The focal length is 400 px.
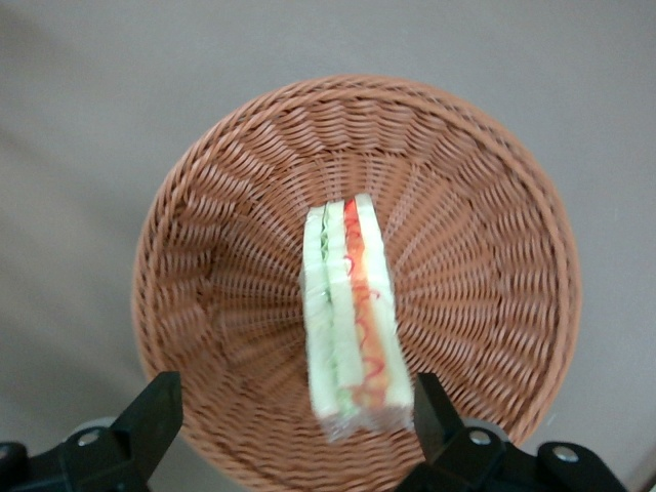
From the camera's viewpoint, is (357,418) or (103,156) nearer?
(357,418)

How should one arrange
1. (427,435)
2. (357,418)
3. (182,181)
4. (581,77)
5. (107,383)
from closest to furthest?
1. (427,435)
2. (357,418)
3. (182,181)
4. (581,77)
5. (107,383)

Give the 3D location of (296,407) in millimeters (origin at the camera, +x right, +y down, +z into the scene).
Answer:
(-27, 122, 309)

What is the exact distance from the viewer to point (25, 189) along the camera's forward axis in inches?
12.03

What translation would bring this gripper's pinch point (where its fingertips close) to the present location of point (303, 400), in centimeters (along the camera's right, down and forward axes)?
(-0.9, 6.3, 14.3)

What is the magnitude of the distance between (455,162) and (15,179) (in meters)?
0.33

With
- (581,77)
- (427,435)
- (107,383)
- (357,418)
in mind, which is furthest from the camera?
(107,383)

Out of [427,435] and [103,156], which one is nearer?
[427,435]

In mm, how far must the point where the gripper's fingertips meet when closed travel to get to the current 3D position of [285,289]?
140

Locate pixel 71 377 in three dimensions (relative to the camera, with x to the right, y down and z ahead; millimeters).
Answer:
(-213, 104, 325)

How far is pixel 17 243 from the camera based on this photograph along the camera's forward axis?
0.31m

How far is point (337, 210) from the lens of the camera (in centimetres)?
27.4

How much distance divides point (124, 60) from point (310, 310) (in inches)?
9.25

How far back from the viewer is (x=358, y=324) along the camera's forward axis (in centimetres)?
20.8

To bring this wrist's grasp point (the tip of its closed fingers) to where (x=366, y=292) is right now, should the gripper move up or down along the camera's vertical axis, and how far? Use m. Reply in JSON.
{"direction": "up", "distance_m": 0.029}

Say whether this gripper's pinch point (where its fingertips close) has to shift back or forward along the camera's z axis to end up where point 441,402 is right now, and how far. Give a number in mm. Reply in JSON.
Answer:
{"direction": "back", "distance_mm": 40}

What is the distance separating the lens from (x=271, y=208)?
0.30m

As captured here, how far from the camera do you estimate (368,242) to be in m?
0.24

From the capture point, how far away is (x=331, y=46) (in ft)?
0.95

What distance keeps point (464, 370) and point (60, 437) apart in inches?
13.23

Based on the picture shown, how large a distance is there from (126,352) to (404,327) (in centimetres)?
22.4

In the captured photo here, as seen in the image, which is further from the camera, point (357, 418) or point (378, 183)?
point (378, 183)

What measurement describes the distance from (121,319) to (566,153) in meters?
0.37

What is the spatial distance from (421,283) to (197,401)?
18.2cm

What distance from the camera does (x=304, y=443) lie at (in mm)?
301

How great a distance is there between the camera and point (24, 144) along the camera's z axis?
30.1 centimetres

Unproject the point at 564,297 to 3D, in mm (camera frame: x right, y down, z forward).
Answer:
(150, 30, 254)
